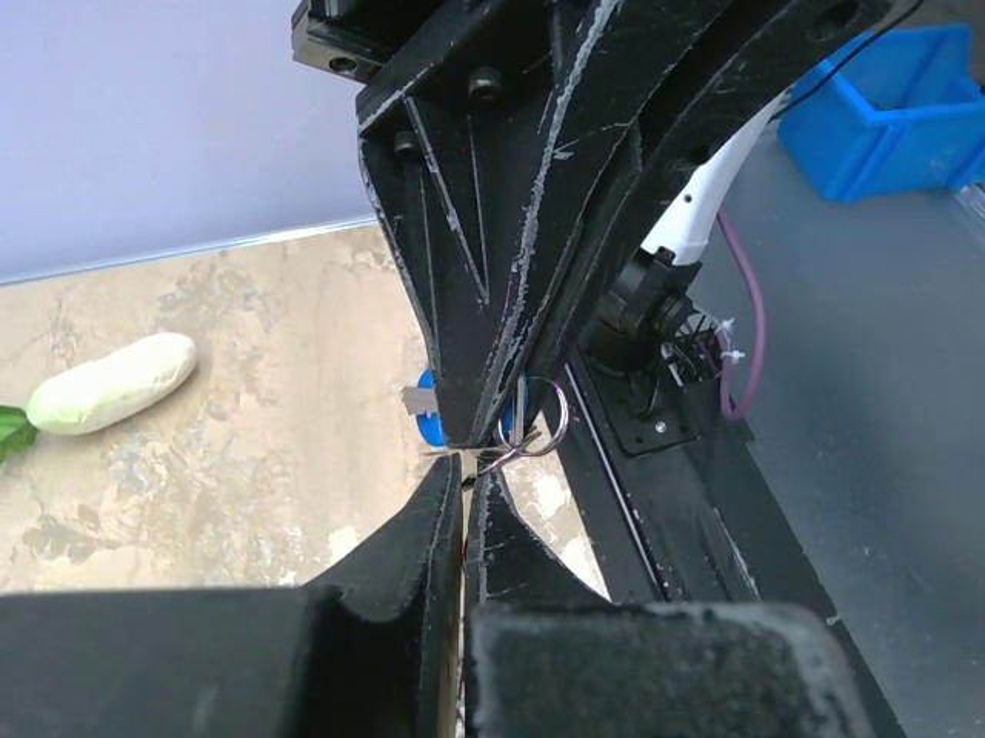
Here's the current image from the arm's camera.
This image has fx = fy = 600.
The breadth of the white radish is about 5.2 cm.
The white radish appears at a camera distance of 47.6 cm.
